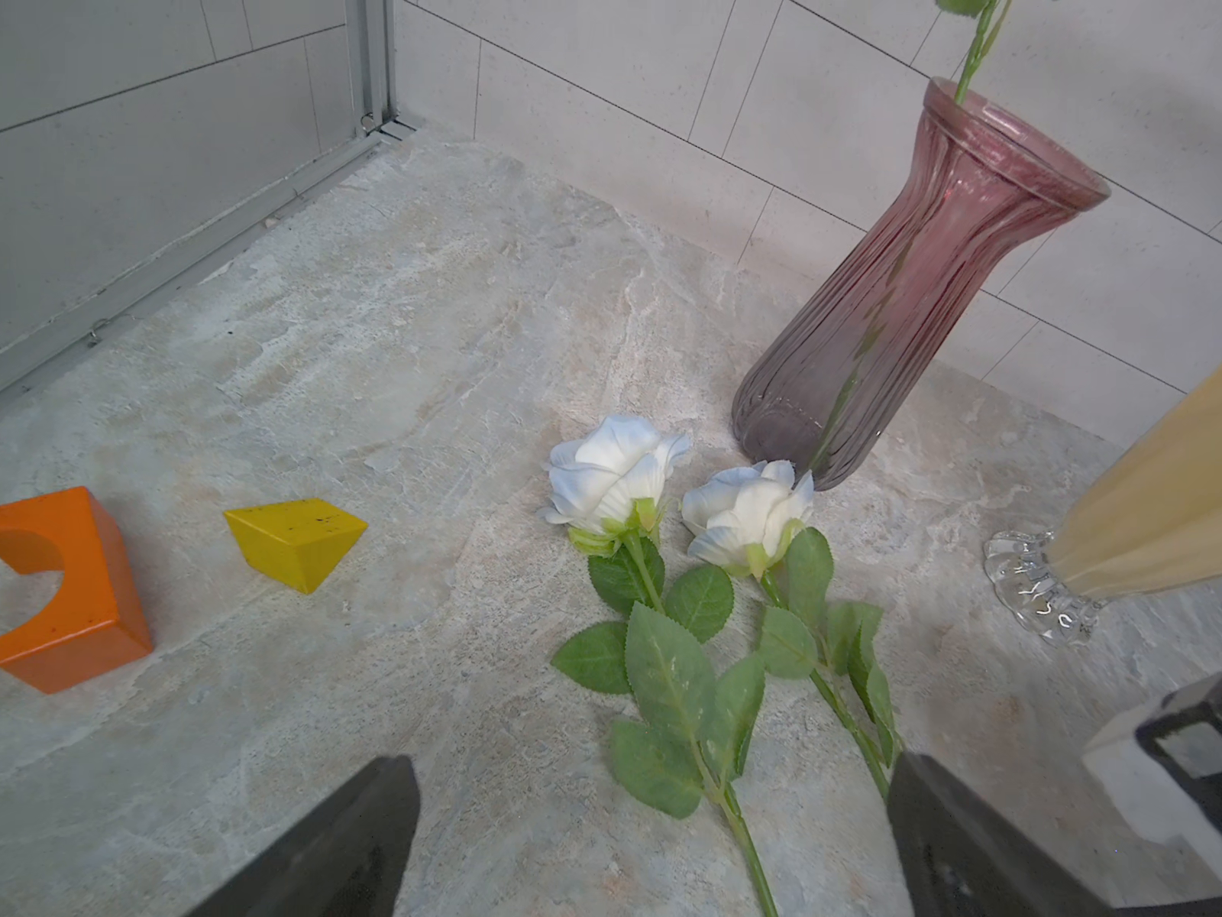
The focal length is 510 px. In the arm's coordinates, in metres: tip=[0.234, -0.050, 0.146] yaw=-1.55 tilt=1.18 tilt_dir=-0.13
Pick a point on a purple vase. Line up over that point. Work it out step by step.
Purple vase: pixel (994, 186)
Spot straight below the gripper: (533, 850)
Error right in the picture ~ 0.146 m
Error up in the picture ~ 0.226 m
Picture right, in the arm's axes = (cos(yaw), sin(yaw)) = (cos(-1.55), sin(-1.55)) = (0.021, -1.000)
Picture up, in the arm's axes = (-sin(yaw), cos(yaw)) = (1.000, 0.021)
Move = error right * picture right + error up * picture up = 0.146 * (0.021, -1.000) + 0.226 * (1.000, 0.021) = (0.229, -0.141) m
Goal = tip + move = (0.234, -0.050) + (0.229, -0.141) = (0.463, -0.191) m
Distance to move = sqrt(0.229**2 + (-0.141)**2) = 0.269 m
Lined up already (within 0.02 m)? 0.269 >= 0.02, so no
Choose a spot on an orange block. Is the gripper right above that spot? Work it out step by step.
Orange block: pixel (88, 635)
Spot straight below the gripper: (533, 850)
Error right in the picture ~ -0.161 m
Error up in the picture ~ 0.049 m
Picture right, in the arm's axes = (cos(yaw), sin(yaw)) = (cos(-1.55), sin(-1.55)) = (0.021, -1.000)
Picture up, in the arm's axes = (-sin(yaw), cos(yaw)) = (1.000, 0.021)
Move = error right * picture right + error up * picture up = -0.161 * (0.021, -1.000) + 0.049 * (1.000, 0.021) = (0.046, 0.162) m
Goal = tip + move = (0.234, -0.050) + (0.046, 0.162) = (0.280, 0.112) m
Distance to move = sqrt(0.046**2 + 0.162**2) = 0.168 m
Lined up (within 0.02 m)? 0.168 >= 0.02, so no
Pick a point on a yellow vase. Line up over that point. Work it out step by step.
Yellow vase: pixel (1172, 504)
Spot straight below the gripper: (533, 850)
Error right in the picture ~ 0.330 m
Error up in the picture ~ 0.156 m
Picture right, in the arm's axes = (cos(yaw), sin(yaw)) = (cos(-1.55), sin(-1.55)) = (0.021, -1.000)
Picture up, in the arm's axes = (-sin(yaw), cos(yaw)) = (1.000, 0.021)
Move = error right * picture right + error up * picture up = 0.330 * (0.021, -1.000) + 0.156 * (1.000, 0.021) = (0.163, -0.327) m
Goal = tip + move = (0.234, -0.050) + (0.163, -0.327) = (0.397, -0.377) m
Distance to move = sqrt(0.163**2 + (-0.327)**2) = 0.365 m
Lined up already (within 0.02 m)? 0.365 >= 0.02, so no
